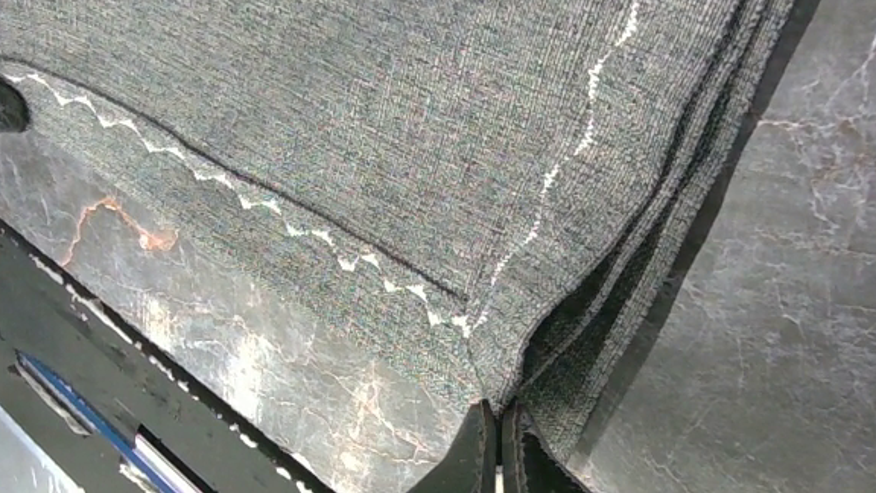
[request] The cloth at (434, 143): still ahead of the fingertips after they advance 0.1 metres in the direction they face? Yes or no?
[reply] no
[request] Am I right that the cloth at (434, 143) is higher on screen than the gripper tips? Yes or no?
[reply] yes
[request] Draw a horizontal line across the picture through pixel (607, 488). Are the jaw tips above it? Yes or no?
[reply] yes
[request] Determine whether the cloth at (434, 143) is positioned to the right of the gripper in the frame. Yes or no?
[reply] no
